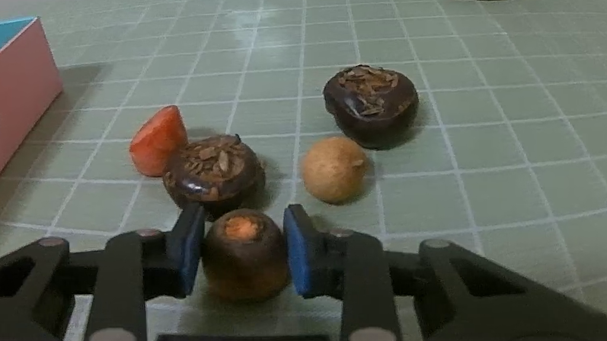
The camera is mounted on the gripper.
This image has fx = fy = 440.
Suppose a haze effect is added that grows stronger toward the top of the picture; which of the tan round fruit at (335, 163) or the brown fruit at (243, 248) looks hazier? the tan round fruit
In standard pixel coordinates, does the tan round fruit at (335, 163) have a smaller x-coordinate than the brown fruit at (243, 248)? no
An instruction says 'move ___ from the brown fruit at (243, 248) to reach the tan round fruit at (335, 163)' in the camera's view. Which word would make it wrong, right or left? left
Which of the brown fruit at (243, 248) or the tan round fruit at (335, 163) would a wiper moving upward from the image's bottom border reach sooner? the brown fruit
